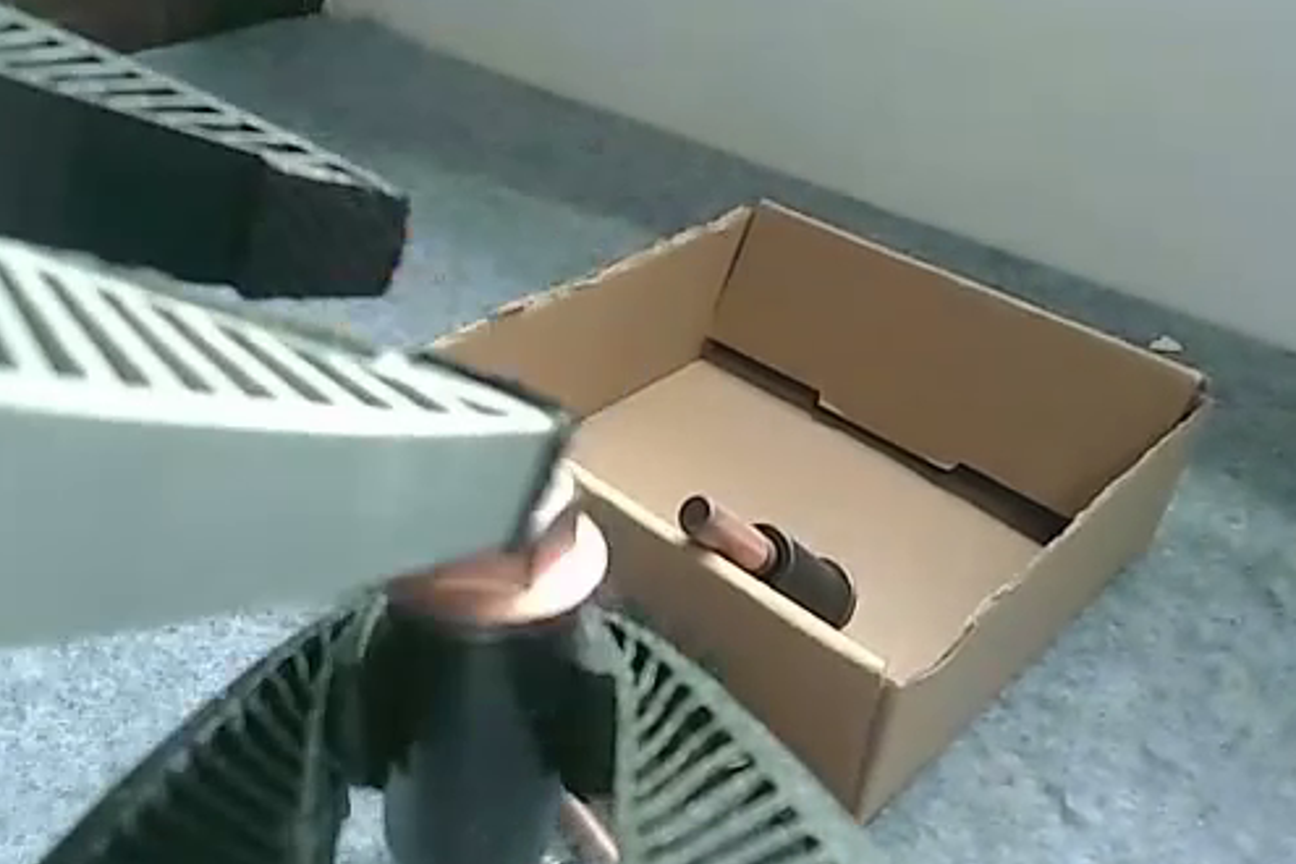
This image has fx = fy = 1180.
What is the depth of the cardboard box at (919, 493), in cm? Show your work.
True span: about 16.2 cm
Edge pixels: (667, 241), (1057, 632)
Span in pixels = sqrt((1057 - 667)^2 + (632 - 241)^2) = 552 px
Depth = focal length * true span / span in pixels = 1180 * 16.2 / 552 = 34.6 cm
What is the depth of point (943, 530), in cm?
33.4
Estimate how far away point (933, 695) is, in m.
0.239
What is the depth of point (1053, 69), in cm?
45.0
